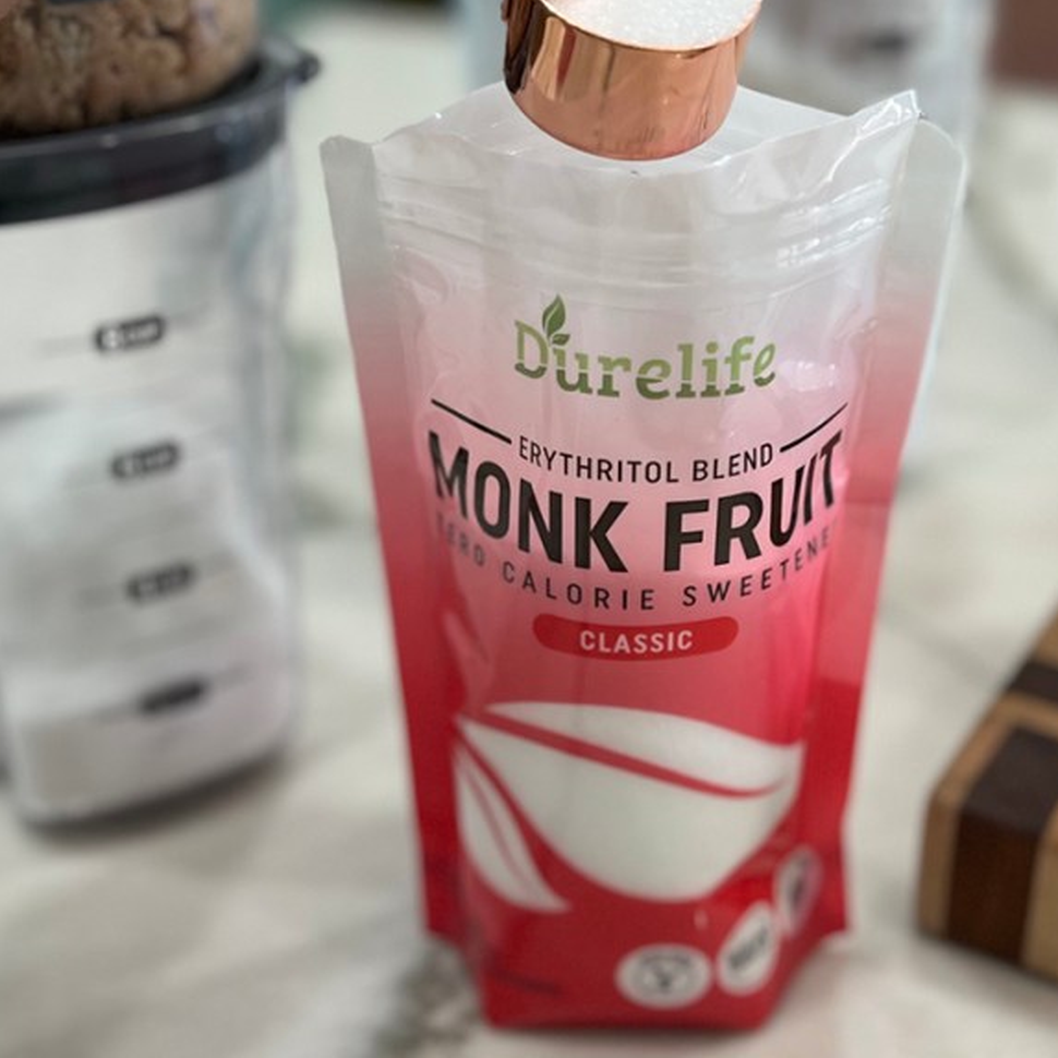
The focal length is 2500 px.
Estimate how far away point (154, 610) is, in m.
0.69
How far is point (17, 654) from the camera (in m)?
0.69
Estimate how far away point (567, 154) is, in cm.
55.2
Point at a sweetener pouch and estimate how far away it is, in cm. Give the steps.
Position in the image: (634, 527)
Endpoints: (619, 1020), (649, 165)
Span in pixels = sqrt((649 - 619)**2 + (1020 - 165)**2) = 856 px
Physical span ~ 19.5 cm
Distance = focal length * physical span / span in pixels = 2500 * 19.5 / 856 = 57.0 cm
